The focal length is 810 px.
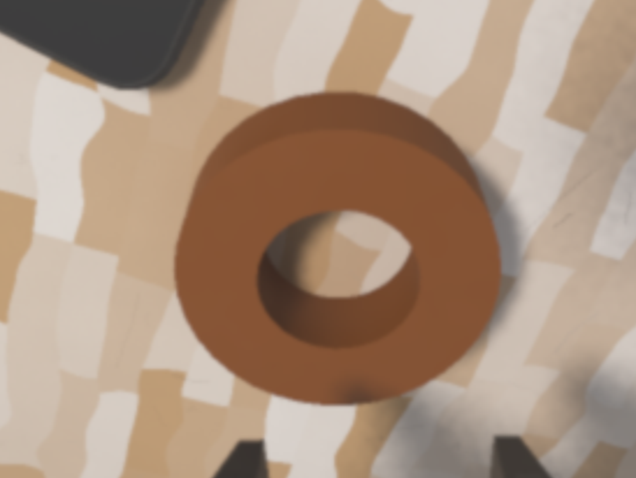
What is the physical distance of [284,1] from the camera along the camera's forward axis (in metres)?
0.151

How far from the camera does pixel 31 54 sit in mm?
156

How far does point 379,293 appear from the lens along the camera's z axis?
0.584 ft

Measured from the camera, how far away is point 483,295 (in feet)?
0.520

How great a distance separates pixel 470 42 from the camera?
15.3 cm

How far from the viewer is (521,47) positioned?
153mm

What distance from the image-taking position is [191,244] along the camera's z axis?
15.4cm
